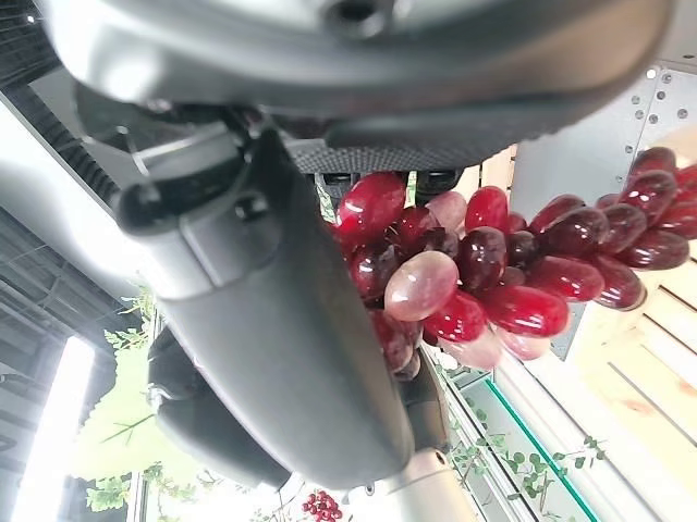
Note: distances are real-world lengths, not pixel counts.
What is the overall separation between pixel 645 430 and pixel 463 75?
0.62 metres

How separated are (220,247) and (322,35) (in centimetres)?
3.0

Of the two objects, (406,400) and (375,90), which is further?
(406,400)

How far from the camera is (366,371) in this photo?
0.06 metres

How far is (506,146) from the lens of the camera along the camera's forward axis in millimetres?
65

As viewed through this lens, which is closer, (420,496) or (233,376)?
(233,376)

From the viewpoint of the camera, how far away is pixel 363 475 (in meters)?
0.07

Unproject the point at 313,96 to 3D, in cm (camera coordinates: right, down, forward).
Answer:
(-0.4, -2.5, 4.7)

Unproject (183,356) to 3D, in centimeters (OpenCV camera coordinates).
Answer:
(-7.4, 4.0, 15.1)

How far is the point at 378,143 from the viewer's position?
6.4 centimetres

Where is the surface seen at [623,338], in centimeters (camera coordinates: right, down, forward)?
(44.5, 11.0, 51.5)

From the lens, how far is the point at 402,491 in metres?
0.14

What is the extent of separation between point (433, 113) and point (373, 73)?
13 millimetres

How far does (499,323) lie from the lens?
108mm

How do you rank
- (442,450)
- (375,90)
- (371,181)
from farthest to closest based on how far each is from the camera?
1. (442,450)
2. (371,181)
3. (375,90)

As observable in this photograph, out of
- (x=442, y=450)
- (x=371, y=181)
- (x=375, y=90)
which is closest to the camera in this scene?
(x=375, y=90)

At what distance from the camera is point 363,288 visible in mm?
111

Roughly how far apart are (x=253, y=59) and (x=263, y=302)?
0.107ft

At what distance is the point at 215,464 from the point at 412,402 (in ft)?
0.32

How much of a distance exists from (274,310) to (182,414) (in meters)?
0.13

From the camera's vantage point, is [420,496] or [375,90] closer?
[375,90]

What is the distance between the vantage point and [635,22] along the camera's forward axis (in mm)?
40

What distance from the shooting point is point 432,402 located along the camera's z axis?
0.16 m
